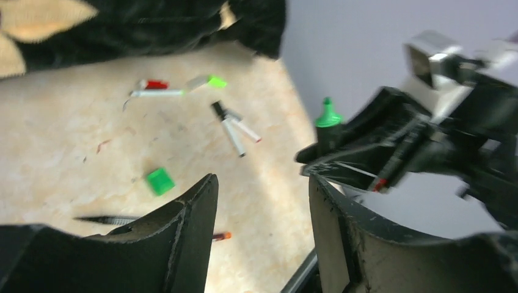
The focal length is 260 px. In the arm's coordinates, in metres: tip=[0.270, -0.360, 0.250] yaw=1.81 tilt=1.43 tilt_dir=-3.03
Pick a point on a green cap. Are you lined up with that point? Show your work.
Green cap: at (330, 119)
Spot straight below the gripper: (123, 236)
Gap right in the picture: about 0.087 m
Gap up in the picture: about 0.085 m
Picture right, in the arm's axes = (cos(yaw), sin(yaw)) = (cos(1.81), sin(1.81)) = (-0.237, 0.972)
Picture up, in the arm's axes = (-sin(yaw), cos(yaw)) = (-0.972, -0.237)
Move = gap right * picture right + gap up * picture up = 0.087 * (-0.237, 0.972) + 0.085 * (-0.972, -0.237) = (-0.103, 0.064) m
New position = tip + move = (0.270, -0.360) + (-0.103, 0.064) = (0.167, -0.296) m
Distance to move = sqrt((-0.103)^2 + 0.064^2) = 0.121 m
Lined up (within 0.02 m)? 0.121 >= 0.02, so no
